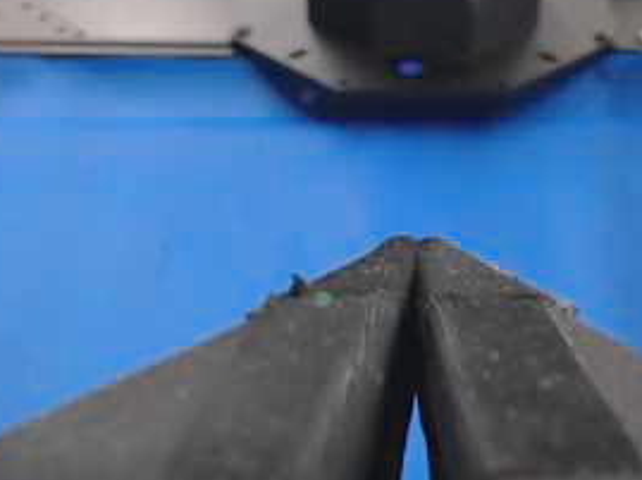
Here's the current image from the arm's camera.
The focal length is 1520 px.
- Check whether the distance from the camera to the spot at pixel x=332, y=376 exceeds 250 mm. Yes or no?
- no
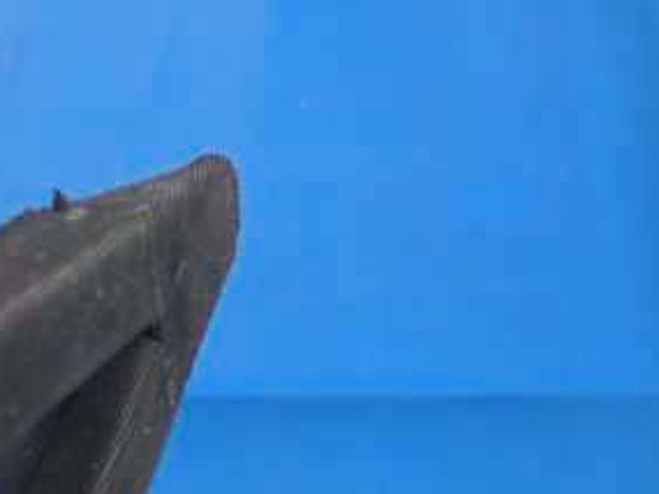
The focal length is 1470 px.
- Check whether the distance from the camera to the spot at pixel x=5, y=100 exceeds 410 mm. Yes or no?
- yes
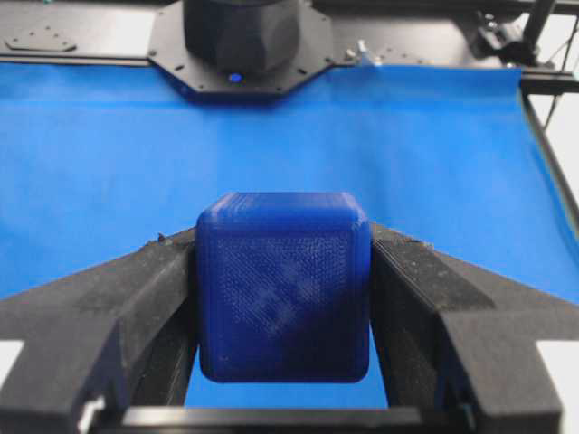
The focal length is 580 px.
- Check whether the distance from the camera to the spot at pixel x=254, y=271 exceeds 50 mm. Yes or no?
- yes
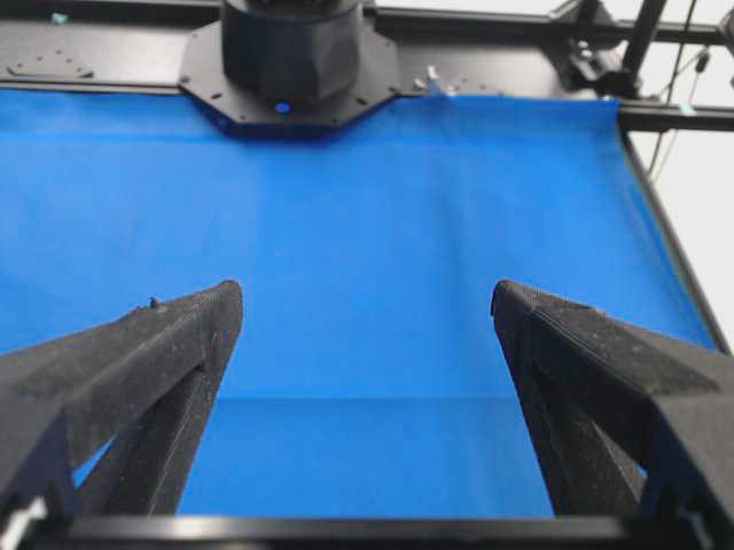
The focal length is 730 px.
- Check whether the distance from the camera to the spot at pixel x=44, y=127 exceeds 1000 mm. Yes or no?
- no
